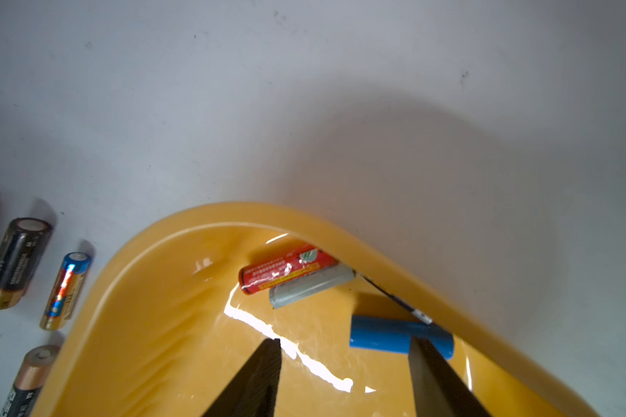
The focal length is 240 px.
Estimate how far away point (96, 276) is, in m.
0.133
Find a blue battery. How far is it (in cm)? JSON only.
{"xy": [378, 333], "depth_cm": 11.6}
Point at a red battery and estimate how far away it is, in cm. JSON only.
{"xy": [286, 269], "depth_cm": 11.6}
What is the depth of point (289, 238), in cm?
12.1
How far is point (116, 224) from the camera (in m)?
0.129
